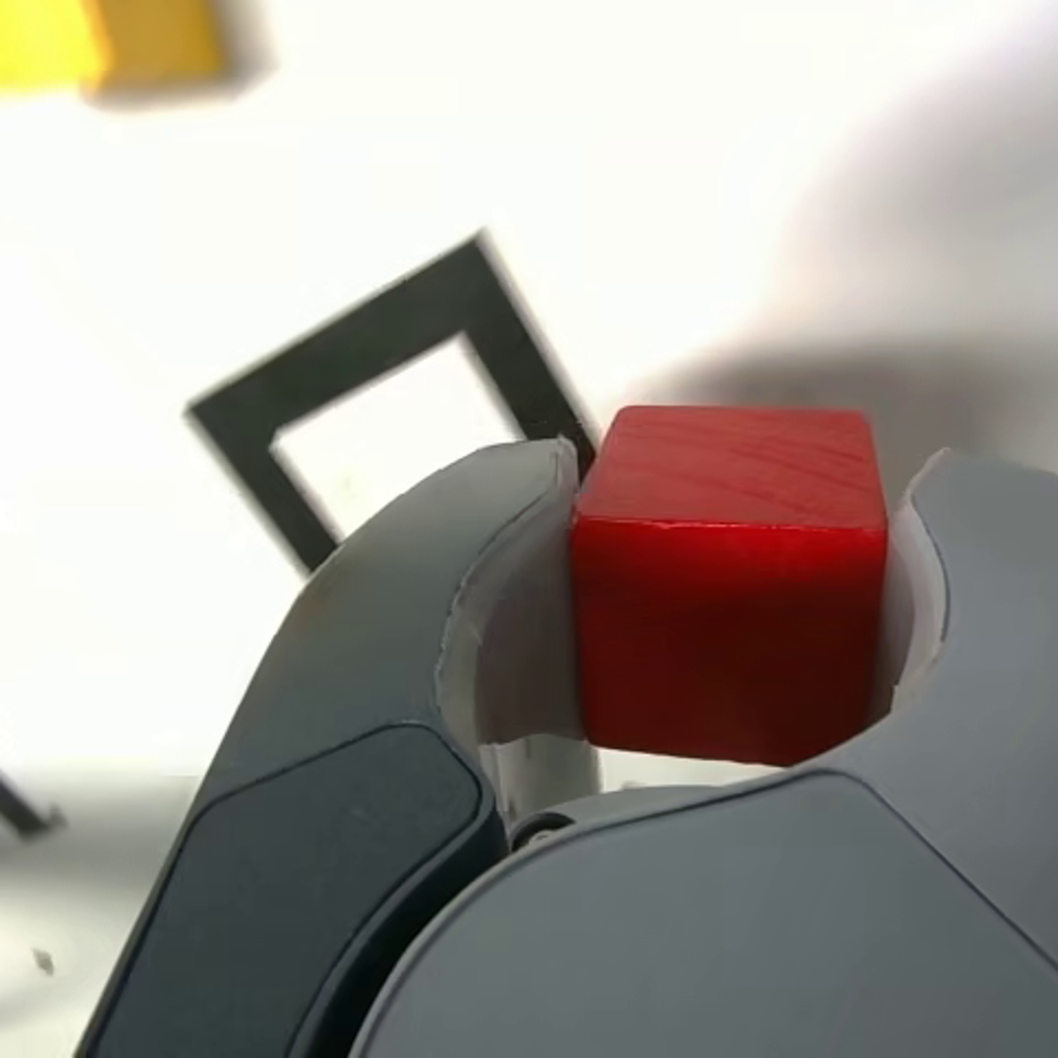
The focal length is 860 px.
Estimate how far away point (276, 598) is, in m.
0.254
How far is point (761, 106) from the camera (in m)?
0.172
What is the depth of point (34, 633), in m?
0.278
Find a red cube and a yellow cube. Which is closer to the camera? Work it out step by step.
Red cube: at (732, 580), depth: about 11.0 cm
Yellow cube: at (65, 47), depth: about 14.9 cm
Depths: 11.0 < 14.9
Closer to the camera: red cube
